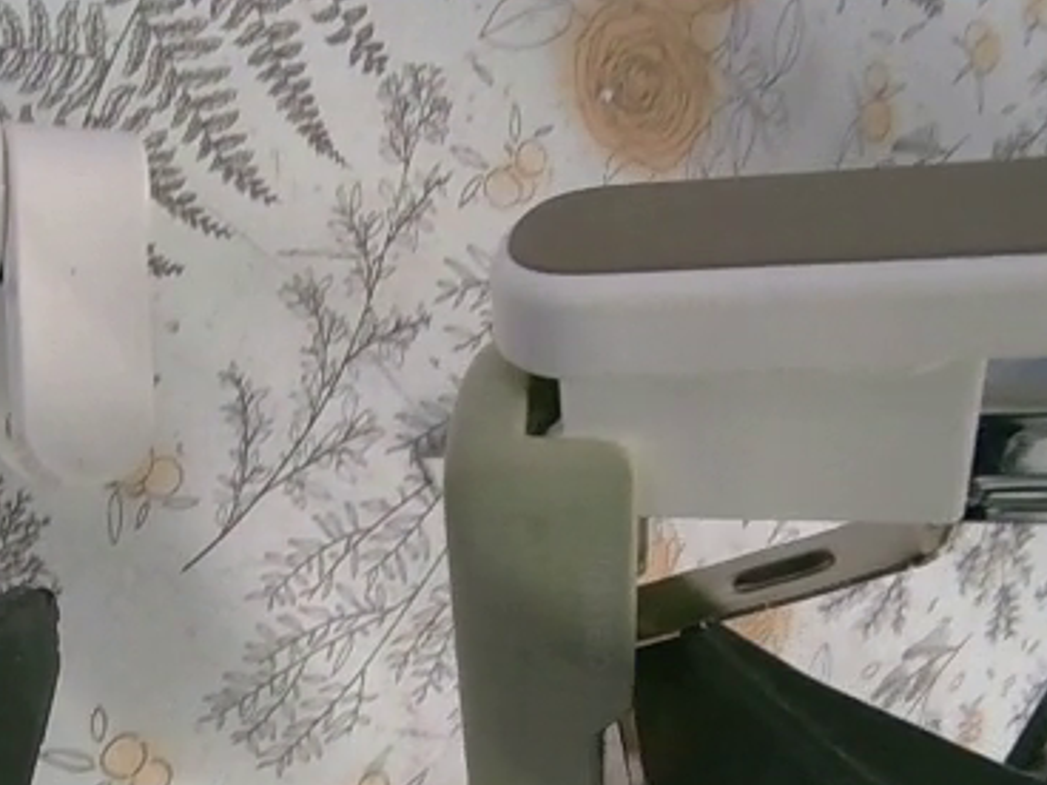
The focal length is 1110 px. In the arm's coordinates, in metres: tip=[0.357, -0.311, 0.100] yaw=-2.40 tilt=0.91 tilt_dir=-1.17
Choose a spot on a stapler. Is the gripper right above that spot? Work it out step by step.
Stapler: pixel (889, 356)
Where the gripper would land: (333, 611)
Gap right in the image ≈ 0.021 m
Gap up in the image ≈ 0.031 m
Image right, in the arm's axes = (cos(yaw), sin(yaw)) = (cos(-2.40), sin(-2.40)) = (-0.737, -0.675)
Image up, in the arm's axes = (-sin(yaw), cos(yaw)) = (0.675, -0.737)
Move = gap right * image right + gap up * image up = 0.021 * (-0.737, -0.675) + 0.031 * (0.675, -0.737) = (0.005, -0.037) m
Target = tip + move = (0.357, -0.311) + (0.005, -0.037) = (0.362, -0.348) m
Length of the move = sqrt(0.005^2 + (-0.037)^2) = 0.037 m
Lined up (within 0.02 m)? 0.037 >= 0.02, so no
